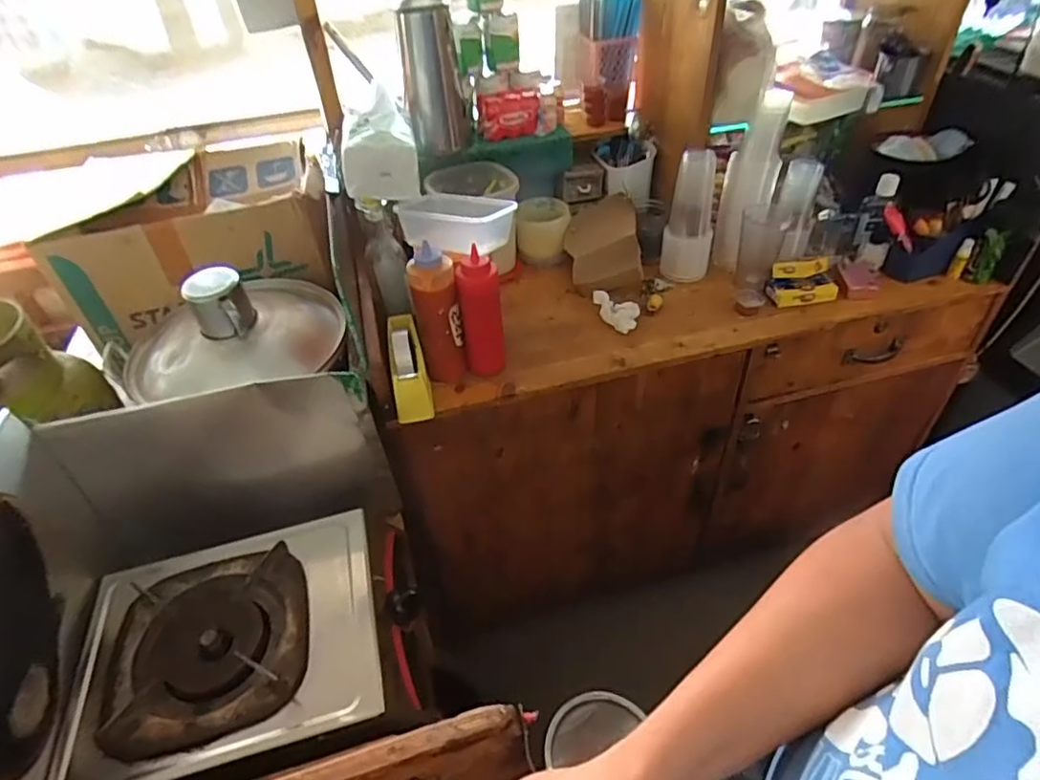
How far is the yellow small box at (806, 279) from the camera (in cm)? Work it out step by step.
Edges: (764, 292), (835, 281)
True span ≈ 13.2 cm
Span in the image = √((835 − 764)² + (292 − 281)²) = 72 px
Focal length ≈ 600 px
Distance from the camera = focal length × true span / span in the image = 600 × 13.2 / 72 = 110.0 cm
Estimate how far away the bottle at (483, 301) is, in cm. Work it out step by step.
Edges: (473, 243), (489, 376)
True span ≈ 21.7 cm
Span in the image = √((489 − 473)² + (376 − 243)²) = 134 px
Distance from the camera = focal length × true span / span in the image = 600 × 21.7 / 134 = 97.2 cm
